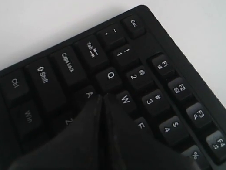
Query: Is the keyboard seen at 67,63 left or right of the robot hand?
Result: left
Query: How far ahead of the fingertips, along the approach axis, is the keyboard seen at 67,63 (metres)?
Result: 0.038 metres
